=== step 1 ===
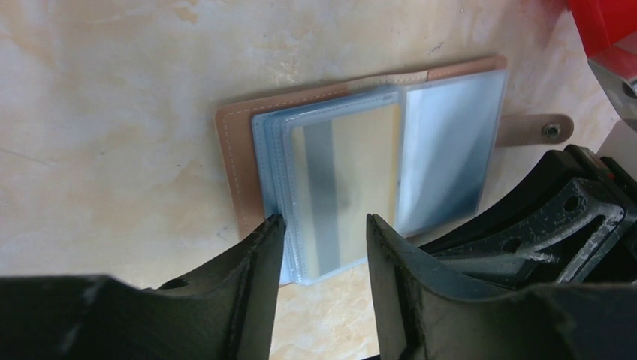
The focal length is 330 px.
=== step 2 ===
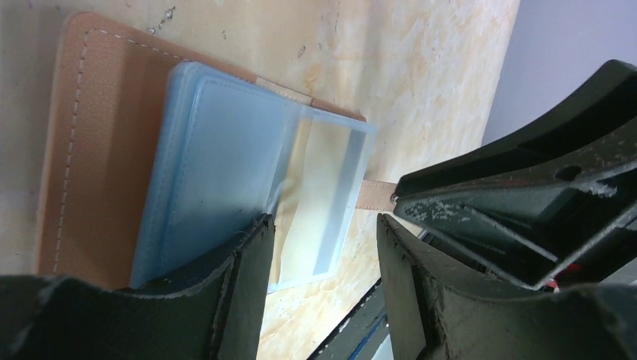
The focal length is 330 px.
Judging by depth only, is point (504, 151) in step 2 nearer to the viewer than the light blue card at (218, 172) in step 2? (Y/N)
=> N.
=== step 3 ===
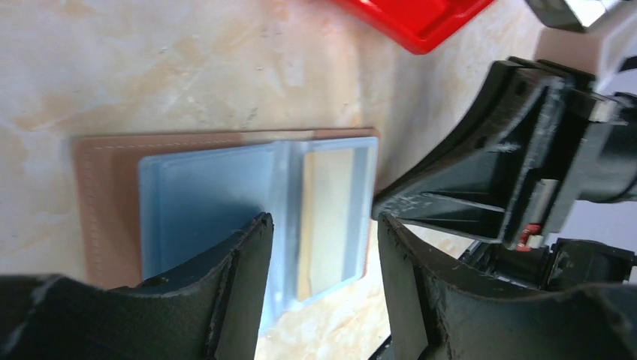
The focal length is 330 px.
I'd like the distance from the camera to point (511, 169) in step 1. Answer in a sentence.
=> Point (511, 169) in step 1 has a depth from the camera of 24.1 cm.
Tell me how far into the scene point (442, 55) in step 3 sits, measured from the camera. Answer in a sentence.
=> Point (442, 55) in step 3 is at a depth of 25.0 cm.
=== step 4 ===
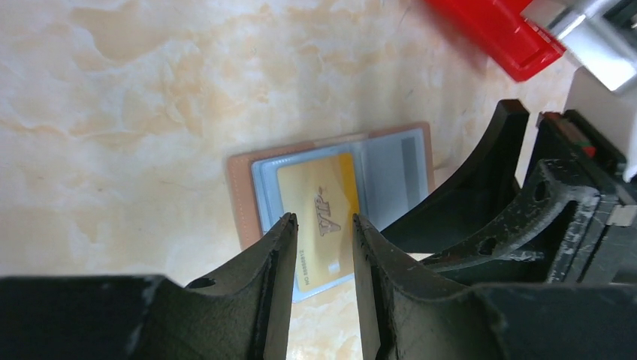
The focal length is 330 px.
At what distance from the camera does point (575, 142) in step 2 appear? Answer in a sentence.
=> The range from the camera to point (575, 142) in step 2 is 15.0 cm.
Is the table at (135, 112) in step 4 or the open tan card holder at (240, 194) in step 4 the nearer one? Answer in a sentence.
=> In the comparison between the table at (135, 112) in step 4 and the open tan card holder at (240, 194) in step 4, the closer to the camera is the table.
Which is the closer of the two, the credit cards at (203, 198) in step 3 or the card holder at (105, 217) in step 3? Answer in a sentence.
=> The credit cards at (203, 198) in step 3 and the card holder at (105, 217) in step 3 differ in depth, and the closer of them is the card holder.
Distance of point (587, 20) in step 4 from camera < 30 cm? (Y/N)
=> Y.
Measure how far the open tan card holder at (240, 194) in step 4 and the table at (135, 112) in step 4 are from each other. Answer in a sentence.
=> The actual distance between the open tan card holder at (240, 194) in step 4 and the table at (135, 112) in step 4 is close to 7.2 cm.
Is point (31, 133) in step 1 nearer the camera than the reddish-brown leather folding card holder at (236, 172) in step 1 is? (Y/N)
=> Y.
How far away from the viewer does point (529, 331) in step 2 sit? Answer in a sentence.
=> The photo places point (529, 331) in step 2 at a depth of 4.5 cm.
